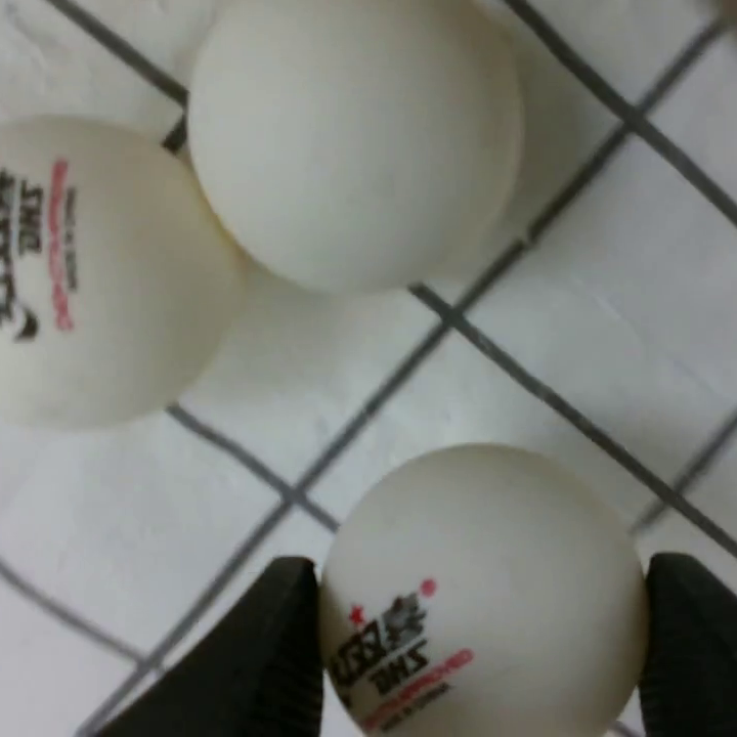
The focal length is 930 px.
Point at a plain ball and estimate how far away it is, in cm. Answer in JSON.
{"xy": [351, 144], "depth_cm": 10.2}
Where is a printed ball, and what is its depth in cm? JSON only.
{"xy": [59, 272], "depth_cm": 10.1}
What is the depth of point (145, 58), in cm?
13.1
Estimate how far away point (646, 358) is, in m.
0.15
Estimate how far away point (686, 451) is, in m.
0.16
